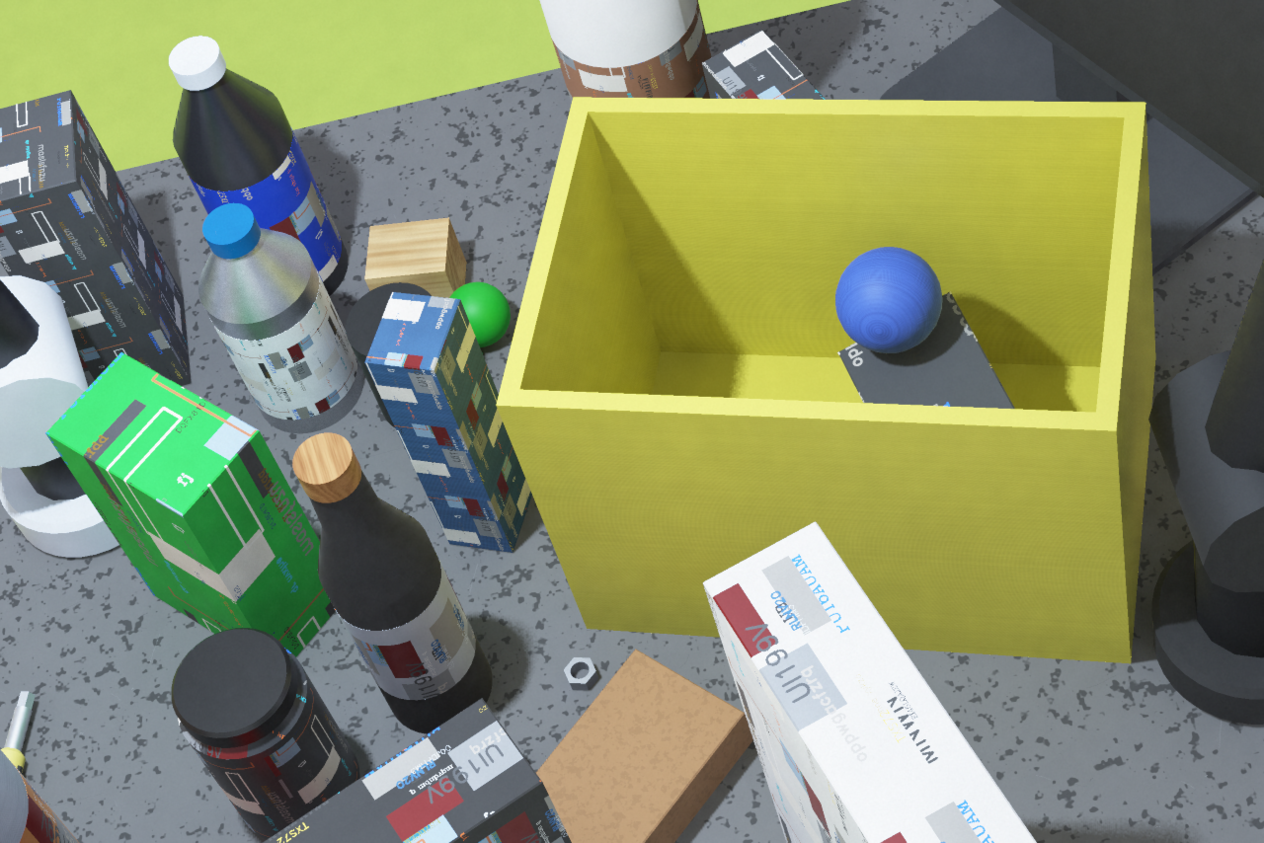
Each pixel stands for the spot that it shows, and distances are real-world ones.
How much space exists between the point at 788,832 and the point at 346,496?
0.275 m

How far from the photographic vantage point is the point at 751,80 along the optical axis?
4.609ft

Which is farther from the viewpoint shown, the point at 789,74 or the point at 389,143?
the point at 389,143

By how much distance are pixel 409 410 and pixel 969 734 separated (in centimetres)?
34.3

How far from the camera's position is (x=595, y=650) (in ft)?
4.655

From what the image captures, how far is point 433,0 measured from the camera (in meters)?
2.945

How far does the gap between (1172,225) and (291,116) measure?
61.75 inches

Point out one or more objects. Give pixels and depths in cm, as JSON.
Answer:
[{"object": "block", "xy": [416, 256], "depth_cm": 154.9}, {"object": "jar", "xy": [261, 728], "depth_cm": 128.8}]

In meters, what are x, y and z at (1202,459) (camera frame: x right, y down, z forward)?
(0.267, 0.018, 1.191)

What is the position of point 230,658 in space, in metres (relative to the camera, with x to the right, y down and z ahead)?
(-0.206, 0.122, 1.310)

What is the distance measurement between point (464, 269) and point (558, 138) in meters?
0.117

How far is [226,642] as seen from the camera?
1.316 metres

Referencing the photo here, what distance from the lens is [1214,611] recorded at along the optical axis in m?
1.284

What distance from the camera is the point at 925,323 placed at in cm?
133.8

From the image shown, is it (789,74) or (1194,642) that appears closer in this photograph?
(1194,642)

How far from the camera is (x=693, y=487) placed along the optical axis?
1282 mm

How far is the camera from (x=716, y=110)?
1.334 meters

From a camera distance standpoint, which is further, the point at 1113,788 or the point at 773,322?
the point at 773,322
